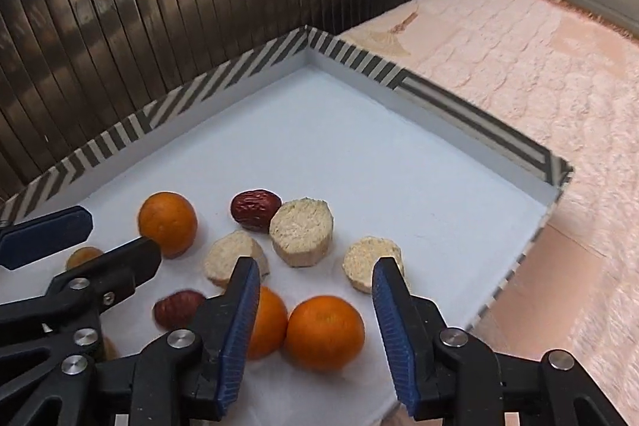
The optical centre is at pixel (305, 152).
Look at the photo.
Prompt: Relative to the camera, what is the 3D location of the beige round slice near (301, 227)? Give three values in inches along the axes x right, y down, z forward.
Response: (-0.1, 0.9, 6.7)

